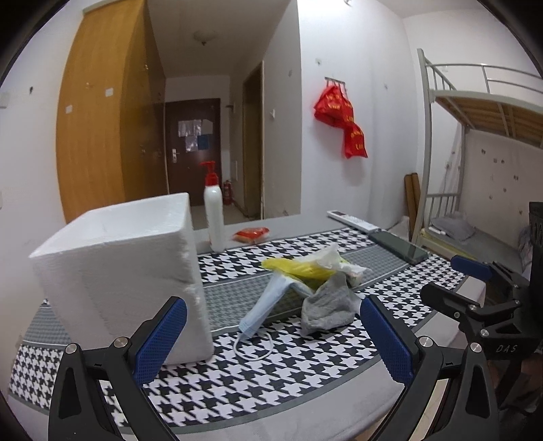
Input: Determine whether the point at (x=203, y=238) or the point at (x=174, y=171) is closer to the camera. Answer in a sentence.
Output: The point at (x=203, y=238) is nearer the lens.
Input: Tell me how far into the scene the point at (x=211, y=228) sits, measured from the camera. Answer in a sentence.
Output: The point at (x=211, y=228) sits about 43.6 centimeters away.
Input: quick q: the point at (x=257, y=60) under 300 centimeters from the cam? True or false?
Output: True.
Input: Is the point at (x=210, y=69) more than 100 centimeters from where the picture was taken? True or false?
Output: True.
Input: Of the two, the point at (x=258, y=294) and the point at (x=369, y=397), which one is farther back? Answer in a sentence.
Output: The point at (x=258, y=294) is further away.
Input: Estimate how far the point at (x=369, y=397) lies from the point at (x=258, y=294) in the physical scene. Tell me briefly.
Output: About 22.8 centimeters, straight-line.
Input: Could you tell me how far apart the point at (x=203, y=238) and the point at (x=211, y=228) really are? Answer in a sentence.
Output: That's roughly 11.2 centimeters.
